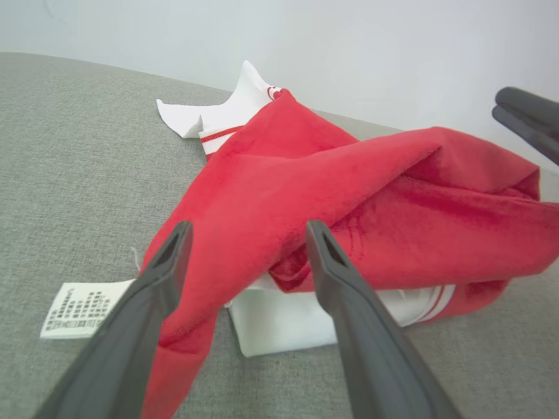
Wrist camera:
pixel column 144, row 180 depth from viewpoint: 182mm
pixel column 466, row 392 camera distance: 154mm
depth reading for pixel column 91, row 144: 192mm
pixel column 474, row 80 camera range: 580mm
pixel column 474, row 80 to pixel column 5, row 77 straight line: 732mm
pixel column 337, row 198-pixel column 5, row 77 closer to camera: pixel column 337, row 198
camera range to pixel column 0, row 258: 117mm
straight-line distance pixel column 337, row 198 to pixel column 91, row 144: 180mm
